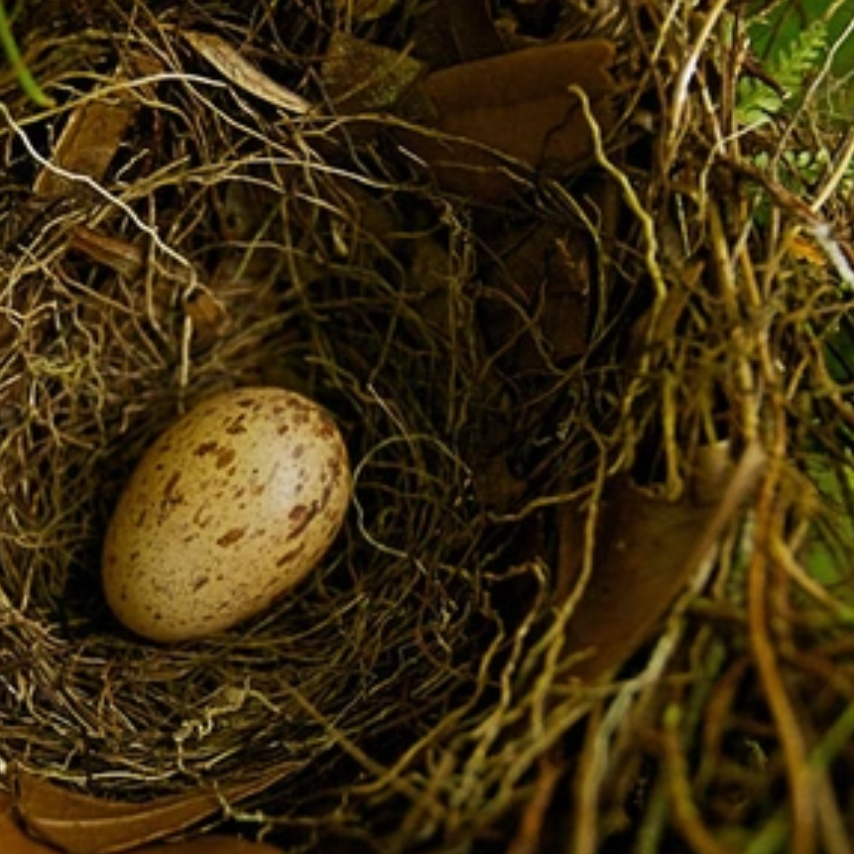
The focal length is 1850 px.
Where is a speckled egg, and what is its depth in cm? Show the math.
Position in the image: (224, 513)
Opposite edges: (123, 623), (322, 409)
Span in the image = √((322 − 123)² + (623 − 409)²) = 292 px
Physical span ≈ 2.8 cm
Depth = focal length × physical span ÷ span in the image = 1850 × 2.8 ÷ 292 = 17.7 cm
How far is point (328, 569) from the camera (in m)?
0.19
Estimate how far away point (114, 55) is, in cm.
16.7
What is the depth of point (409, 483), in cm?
18.3
